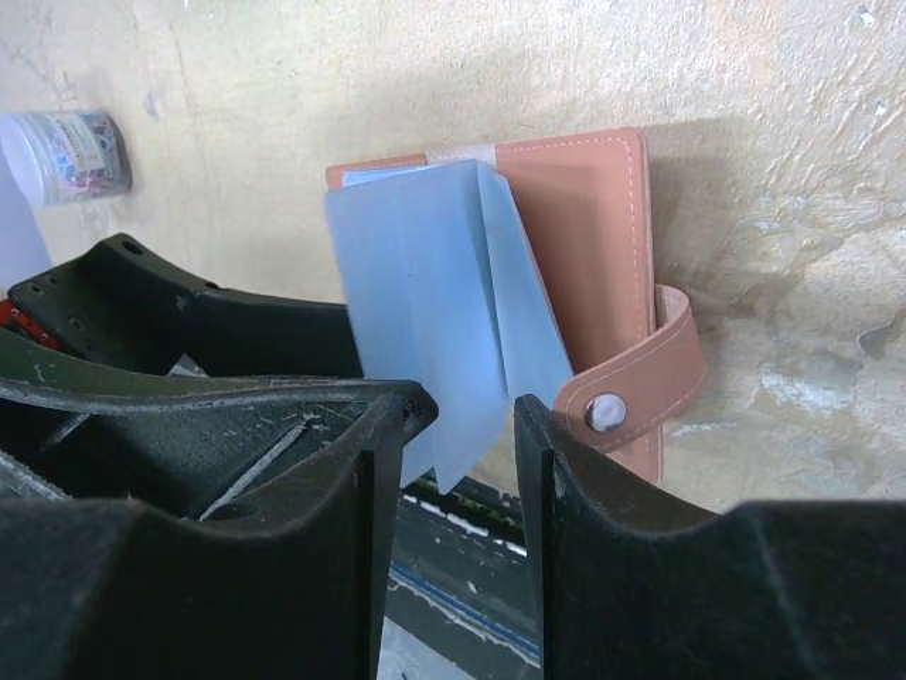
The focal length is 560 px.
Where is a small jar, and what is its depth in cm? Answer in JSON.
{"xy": [64, 155], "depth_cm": 34.9}
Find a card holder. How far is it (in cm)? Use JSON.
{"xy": [576, 184], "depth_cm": 15.5}
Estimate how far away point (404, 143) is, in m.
0.218
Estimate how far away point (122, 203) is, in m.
0.412
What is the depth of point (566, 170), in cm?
15.6
